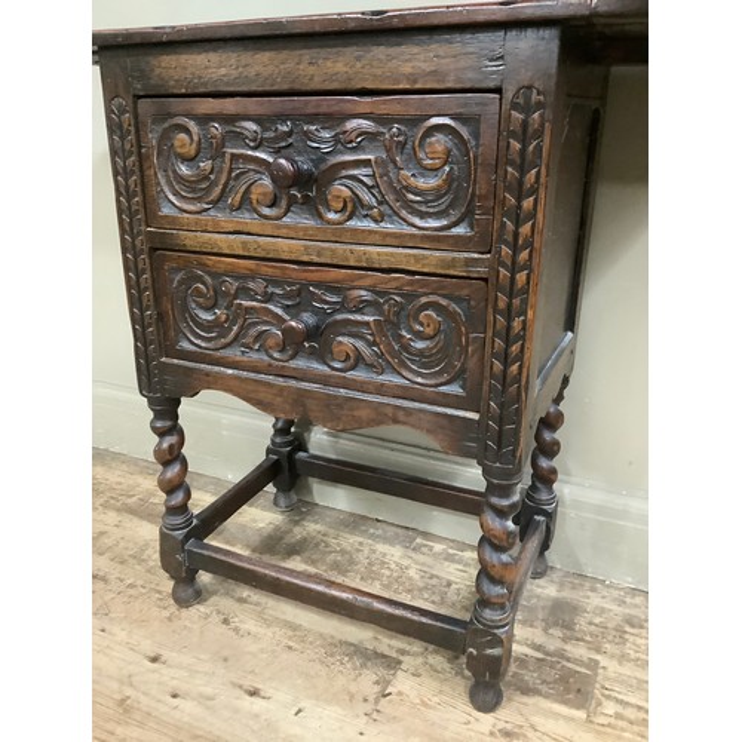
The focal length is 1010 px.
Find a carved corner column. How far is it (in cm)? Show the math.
Pixel: (505, 398)
Endpoints: (487, 710), (527, 86)
Size in pixels = √((527 − 487)² + (710 − 86)²) = 625 px
Actual size ≈ 64.6 cm
Distance from the camera = focal length × actual size / size in pixels = 1010 × 64.6 / 625 = 104.4 cm
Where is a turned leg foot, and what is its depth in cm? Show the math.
Pixel: (494, 595)
Endpoints: (483, 711), (503, 483)
Size in pixels = √((503 − 483)² + (711 − 483)²) = 229 px
Actual size ≈ 26.0 cm
Distance from the camera = focal length × actual size / size in pixels = 1010 × 26.0 / 229 = 114.7 cm
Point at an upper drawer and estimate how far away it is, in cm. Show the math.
Pixel: (325, 166)
Endpoints: (144, 161), (491, 172)
Size in pixels = √((491 − 144)² + (172 − 161)²) = 347 px
Actual size ≈ 36.0 cm
Distance from the camera = focal length × actual size / size in pixels = 1010 × 36.0 / 347 = 104.8 cm
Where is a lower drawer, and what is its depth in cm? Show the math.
Pixel: (325, 325)
Endpoints: (156, 299), (483, 349)
Size in pixels = √((483 − 156)² + (349 − 299)²) = 331 px
Actual size ≈ 36.2 cm
Distance from the camera = focal length × actual size / size in pixels = 1010 × 36.2 / 331 = 110.5 cm
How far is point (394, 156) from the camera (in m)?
1.018
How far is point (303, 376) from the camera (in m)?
1.147
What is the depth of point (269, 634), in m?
1.310
